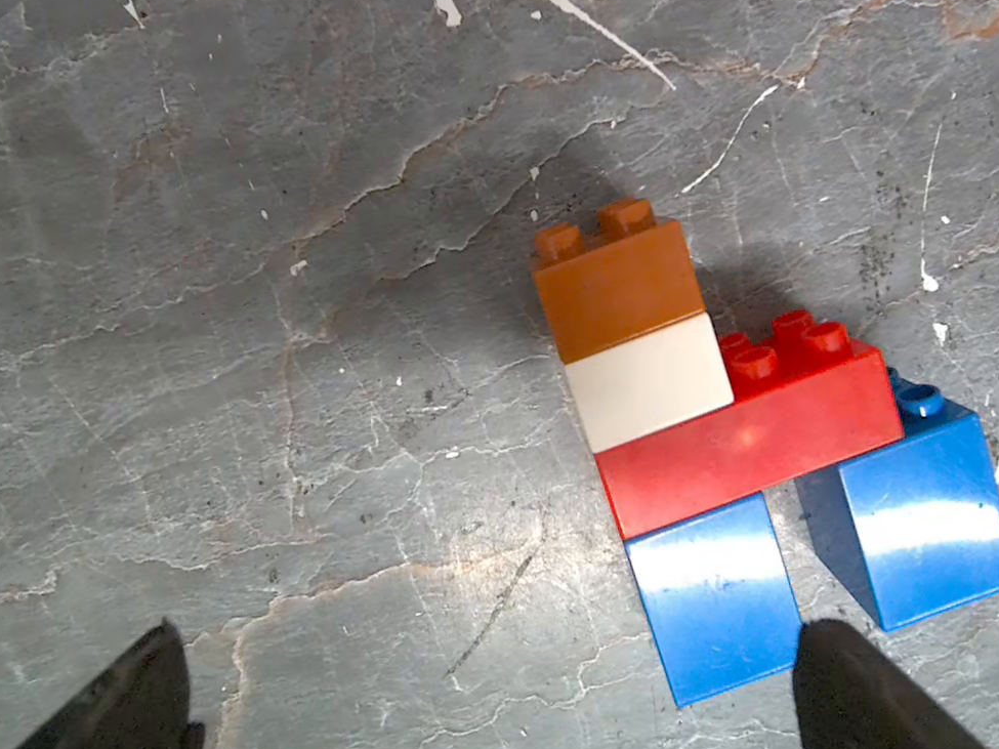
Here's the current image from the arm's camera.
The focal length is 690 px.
Where is the brown lego brick relative to my fingertips, in my own frame?

right by 0.023 meters / up by 0.027 meters / forward by 0.063 meters

What's the range from the camera to the red bar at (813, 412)?

about 0.143 meters

aim check on the red bar, tolerance 0.03 meters

no

